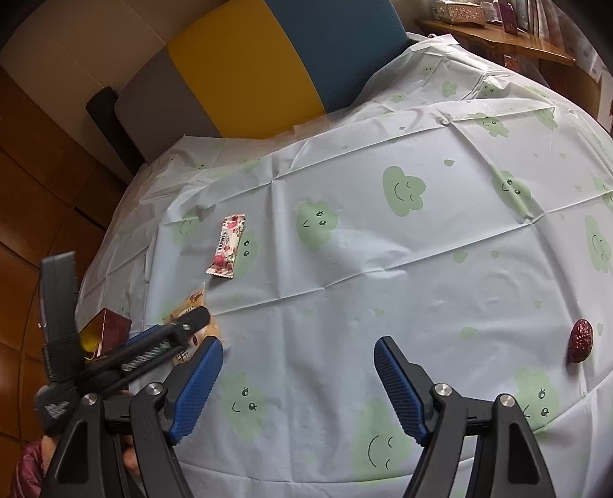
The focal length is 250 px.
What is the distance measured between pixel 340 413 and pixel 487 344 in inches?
4.73

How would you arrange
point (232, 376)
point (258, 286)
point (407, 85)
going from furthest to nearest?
point (407, 85), point (258, 286), point (232, 376)

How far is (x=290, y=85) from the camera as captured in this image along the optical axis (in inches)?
26.52

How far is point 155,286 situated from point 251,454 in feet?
0.811

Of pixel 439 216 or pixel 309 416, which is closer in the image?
pixel 309 416

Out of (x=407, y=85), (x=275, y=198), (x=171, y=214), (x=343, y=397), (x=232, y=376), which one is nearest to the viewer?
(x=343, y=397)

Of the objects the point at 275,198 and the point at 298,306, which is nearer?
the point at 298,306

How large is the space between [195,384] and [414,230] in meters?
0.201

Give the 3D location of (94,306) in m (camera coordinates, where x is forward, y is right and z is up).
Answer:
(0.414, -0.507, -0.125)

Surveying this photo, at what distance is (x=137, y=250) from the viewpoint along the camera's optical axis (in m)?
0.400

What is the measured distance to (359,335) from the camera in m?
0.177

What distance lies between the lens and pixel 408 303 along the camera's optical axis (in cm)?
17.5

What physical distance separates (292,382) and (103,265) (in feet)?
1.994

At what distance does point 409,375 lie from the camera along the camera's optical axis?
0.251 ft

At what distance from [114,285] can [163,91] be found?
28.26 inches

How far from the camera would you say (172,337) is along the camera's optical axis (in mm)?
139

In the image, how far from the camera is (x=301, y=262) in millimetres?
234

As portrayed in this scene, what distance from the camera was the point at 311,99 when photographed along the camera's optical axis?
2.318ft

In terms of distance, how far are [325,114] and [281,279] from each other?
0.709 m

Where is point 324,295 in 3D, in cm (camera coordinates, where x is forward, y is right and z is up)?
(20.7, 1.5, -4.0)

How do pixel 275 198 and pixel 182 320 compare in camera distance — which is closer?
pixel 182 320

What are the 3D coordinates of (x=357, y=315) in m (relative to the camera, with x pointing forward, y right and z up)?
(0.187, 0.041, -0.052)

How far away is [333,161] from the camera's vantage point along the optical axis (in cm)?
29.1
